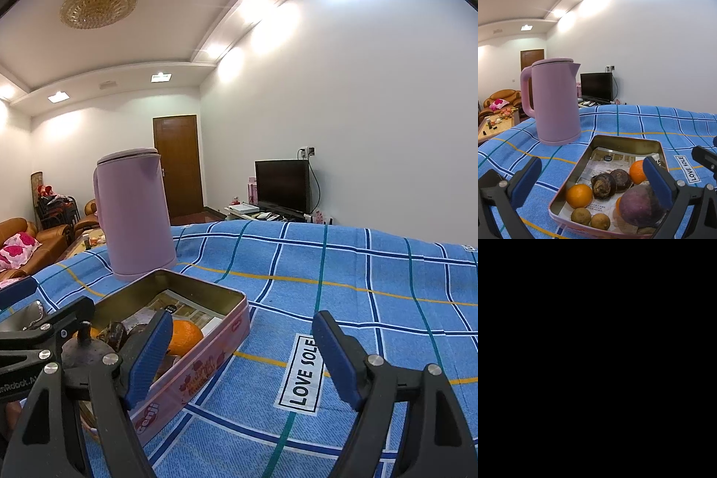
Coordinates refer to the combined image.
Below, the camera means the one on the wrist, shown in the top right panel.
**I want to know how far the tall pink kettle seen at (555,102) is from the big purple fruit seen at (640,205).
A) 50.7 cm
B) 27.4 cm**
B

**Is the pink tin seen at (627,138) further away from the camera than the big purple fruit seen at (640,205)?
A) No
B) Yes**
B

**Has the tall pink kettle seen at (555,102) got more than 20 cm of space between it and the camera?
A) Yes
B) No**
A

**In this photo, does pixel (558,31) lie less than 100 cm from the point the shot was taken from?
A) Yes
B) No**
B

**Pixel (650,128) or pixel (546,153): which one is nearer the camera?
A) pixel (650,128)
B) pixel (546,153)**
B

